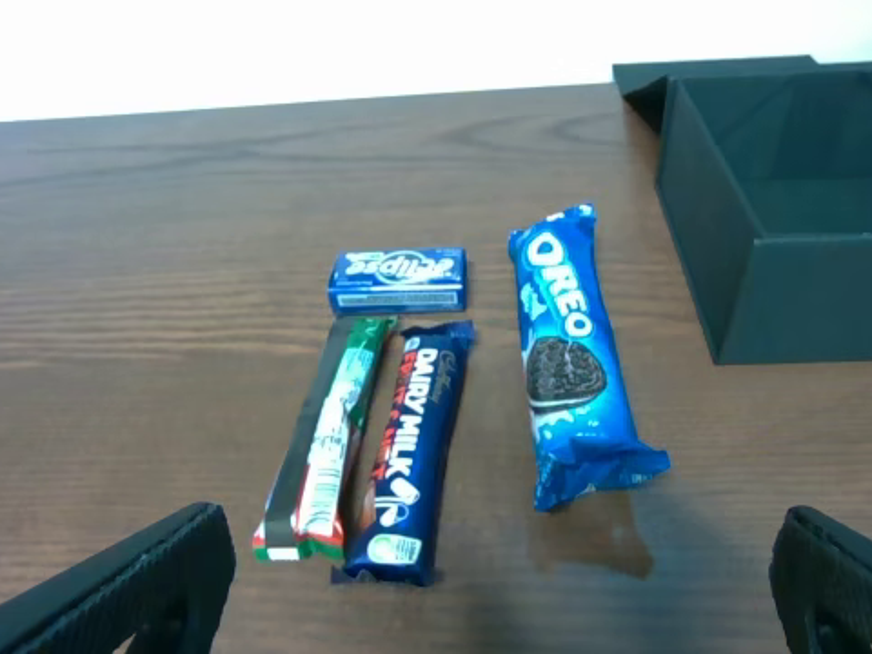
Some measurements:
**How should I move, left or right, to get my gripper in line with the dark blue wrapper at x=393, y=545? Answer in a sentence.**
To bring the tool in line with the dark blue wrapper at x=393, y=545, nudge it left.

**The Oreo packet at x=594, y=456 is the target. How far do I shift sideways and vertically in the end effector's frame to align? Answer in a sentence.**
The alignment correction needed for the Oreo packet at x=594, y=456 in the tool frame is 3.8 cm to the right and 7.4 cm down.

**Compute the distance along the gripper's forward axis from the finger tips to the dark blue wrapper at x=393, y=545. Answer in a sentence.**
Depth-wise, along the approach, the dark blue wrapper at x=393, y=545 lies in front of the fingers by 9.4 cm.

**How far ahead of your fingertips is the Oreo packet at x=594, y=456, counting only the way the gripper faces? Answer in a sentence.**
The gripper's remaining advance to be level with the Oreo packet at x=594, y=456 is 11.4 cm.

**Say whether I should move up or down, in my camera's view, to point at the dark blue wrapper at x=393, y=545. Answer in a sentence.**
Aiming the end effector at the dark blue wrapper at x=393, y=545 requires, in the camera image, a move down.

